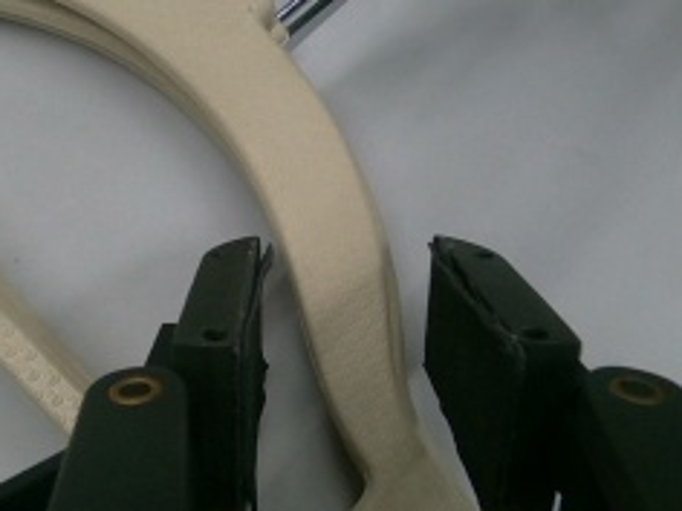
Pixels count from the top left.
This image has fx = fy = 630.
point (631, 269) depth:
129 millimetres
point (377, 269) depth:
92 millimetres
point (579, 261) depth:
127 millimetres
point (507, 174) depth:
130 millimetres
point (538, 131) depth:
134 millimetres
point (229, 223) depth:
111 millimetres
